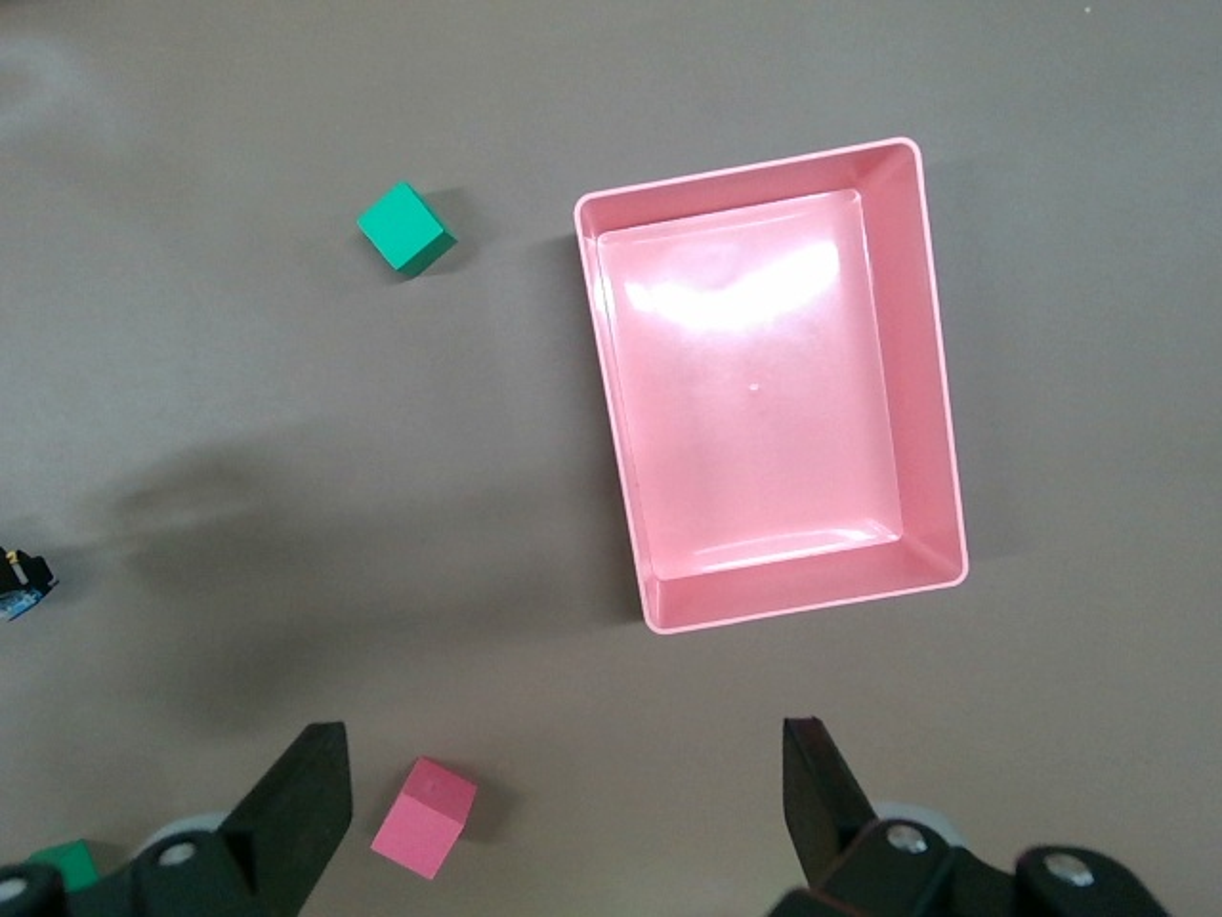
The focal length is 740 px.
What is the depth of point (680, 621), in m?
0.556
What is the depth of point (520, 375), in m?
0.624
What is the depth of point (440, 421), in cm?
63.0
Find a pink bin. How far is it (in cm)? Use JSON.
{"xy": [940, 383], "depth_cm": 54.0}
